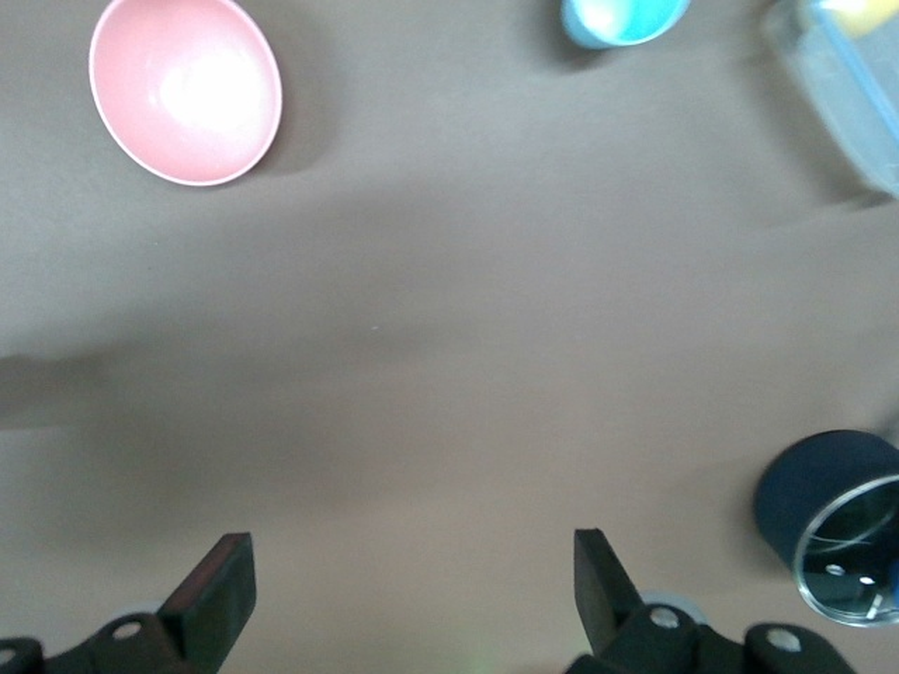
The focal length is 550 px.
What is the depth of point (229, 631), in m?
0.132
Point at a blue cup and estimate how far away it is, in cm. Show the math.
Position in the image: (585, 21)
Edges: (563, 24), (673, 24)
Span in the image = 673 − 563 = 110 px
Real span ≈ 8.0 cm
Distance = focal length × real span / span in the image = 550 × 8.0 / 110 = 40.0 cm
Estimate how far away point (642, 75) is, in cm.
43.1
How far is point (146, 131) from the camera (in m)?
0.424
